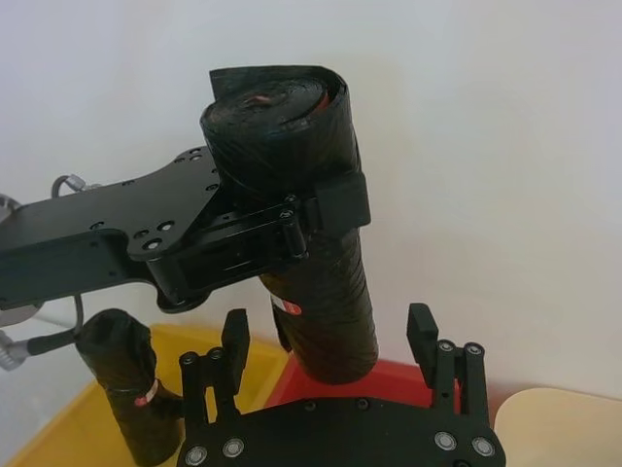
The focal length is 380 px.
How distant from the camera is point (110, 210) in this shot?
0.146 meters

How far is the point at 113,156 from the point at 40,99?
0.294 ft

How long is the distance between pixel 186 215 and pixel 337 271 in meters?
0.064

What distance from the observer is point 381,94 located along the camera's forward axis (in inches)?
10.34

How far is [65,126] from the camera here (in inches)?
15.03

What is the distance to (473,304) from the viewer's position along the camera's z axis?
0.315 m

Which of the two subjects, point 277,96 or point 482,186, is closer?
point 277,96

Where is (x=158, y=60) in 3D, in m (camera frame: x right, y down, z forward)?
(-0.125, -0.141, 0.308)

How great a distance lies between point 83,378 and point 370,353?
1.420 feet

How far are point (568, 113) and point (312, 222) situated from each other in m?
0.190

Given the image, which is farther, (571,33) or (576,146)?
(576,146)

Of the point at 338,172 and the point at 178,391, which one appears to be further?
the point at 178,391

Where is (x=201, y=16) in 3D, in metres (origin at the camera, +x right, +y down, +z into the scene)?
(-0.082, -0.160, 0.278)

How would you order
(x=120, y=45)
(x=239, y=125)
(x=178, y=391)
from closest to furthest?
(x=239, y=125) → (x=120, y=45) → (x=178, y=391)

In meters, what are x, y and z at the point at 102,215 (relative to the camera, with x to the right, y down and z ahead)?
(-0.080, -0.007, 0.144)

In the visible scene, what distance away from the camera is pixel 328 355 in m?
0.191

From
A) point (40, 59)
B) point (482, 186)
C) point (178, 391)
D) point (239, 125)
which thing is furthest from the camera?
point (178, 391)

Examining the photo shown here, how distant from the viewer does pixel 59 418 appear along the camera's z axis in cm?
34.9

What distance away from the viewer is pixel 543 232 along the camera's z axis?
266mm

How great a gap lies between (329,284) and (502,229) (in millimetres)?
176

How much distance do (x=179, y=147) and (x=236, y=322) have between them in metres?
0.234

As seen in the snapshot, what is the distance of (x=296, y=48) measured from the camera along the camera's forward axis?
0.266m

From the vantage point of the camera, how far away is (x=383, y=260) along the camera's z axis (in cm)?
32.7
